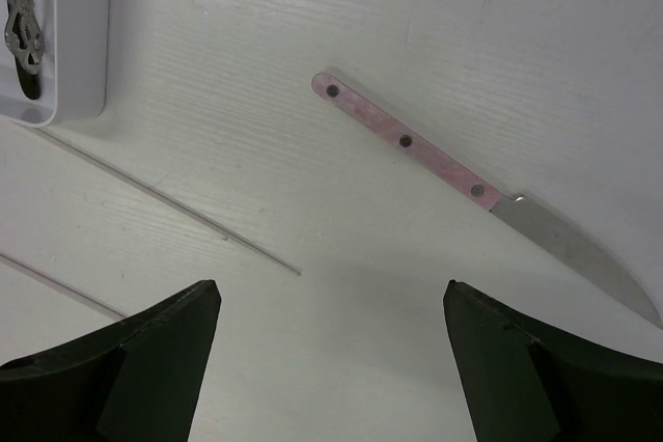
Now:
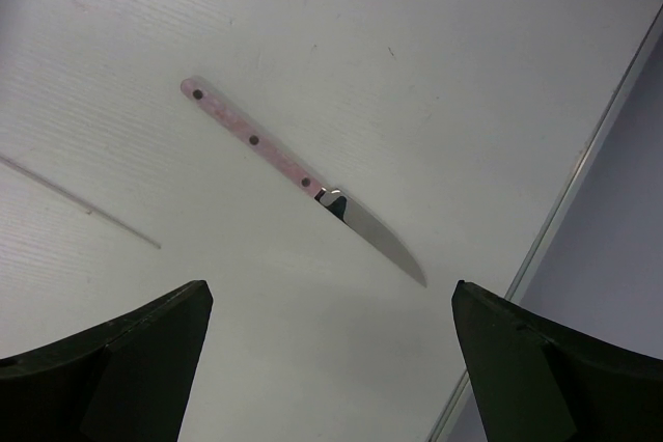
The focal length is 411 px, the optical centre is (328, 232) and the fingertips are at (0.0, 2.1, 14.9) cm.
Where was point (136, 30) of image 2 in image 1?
[258, 23]
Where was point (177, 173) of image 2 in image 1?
[315, 189]
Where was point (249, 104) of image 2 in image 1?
[397, 94]
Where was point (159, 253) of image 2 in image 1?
[299, 280]
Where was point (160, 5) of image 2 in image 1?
out of view
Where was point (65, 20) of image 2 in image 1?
[186, 27]
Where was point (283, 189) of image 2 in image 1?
[447, 200]
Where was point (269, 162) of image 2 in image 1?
[427, 168]
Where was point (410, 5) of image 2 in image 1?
out of view
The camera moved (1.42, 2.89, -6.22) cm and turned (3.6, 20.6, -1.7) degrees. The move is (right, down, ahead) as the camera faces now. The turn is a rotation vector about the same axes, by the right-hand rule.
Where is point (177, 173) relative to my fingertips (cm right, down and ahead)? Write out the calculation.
Same point in image 1: (315, 189)
Lens distortion: small
Corrected for the turn = (315, 189) rotated by (-3.6, -20.6, 1.7) degrees = (160, 210)
Shift in y = 210 - 173 = 37 px
Pixels from centre = 210 - 232 = -22 px
Depth = (focal length * move down - pixels from centre * move ahead) / shift = (411 * 2.89 - (-22) * (-6.22)) / 37 = (1187.79 - 136.84) / 37 = 1050.95 / 37 = 28.4 cm
Right of the camera = (x - centre x) * depth / focal length = (177 - 328) * 28.4 / 411 = -10.4 cm
Down from the camera = (y - centre y) * depth / focal length = (173 - 232) * 28.4 / 411 = -4.1 cm
From the fingertips = (right, down, depth) - fingertips = (-10.4, -4.1, 28.4) - (0.0, 2.1, 14.9) = (-10.4, -6.2, 13.5) cm
Between the fingers? no
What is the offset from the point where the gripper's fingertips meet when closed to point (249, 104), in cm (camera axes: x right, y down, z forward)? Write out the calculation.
Same point in image 1: (397, 94)
Lens distortion: small
Corrected for the turn = (397, 94) rotated by (-3.6, -20.6, 1.7) degrees = (251, 122)
Shift in y = 122 - 104 = 18 px
Pixels from centre = 122 - 232 = -110 px
Depth = (focal length * move down - pixels from centre * move ahead) / shift = (411 * 2.89 - (-110) * (-6.22)) / 18 = (1187.79 - 684.2) / 18 = 503.59 / 18 = 28.0 cm
Right of the camera = (x - centre x) * depth / focal length = (249 - 328) * 28.0 / 411 = -5.4 cm
Down from the camera = (y - centre y) * depth / focal length = (104 - 232) * 28.0 / 411 = -8.7 cm
From the fingertips = (right, down, depth) - fingertips = (-5.4, -8.7, 28.0) - (0.0, 2.1, 14.9) = (-5.4, -10.8, 13.1) cm
Between the fingers? no
